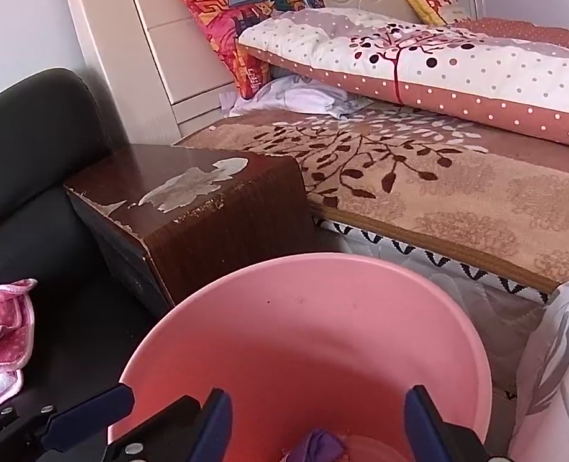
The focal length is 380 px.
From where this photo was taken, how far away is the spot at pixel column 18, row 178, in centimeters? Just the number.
61.2

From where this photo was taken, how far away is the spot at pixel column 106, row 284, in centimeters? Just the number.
66.0

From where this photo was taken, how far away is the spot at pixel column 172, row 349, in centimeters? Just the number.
25.7

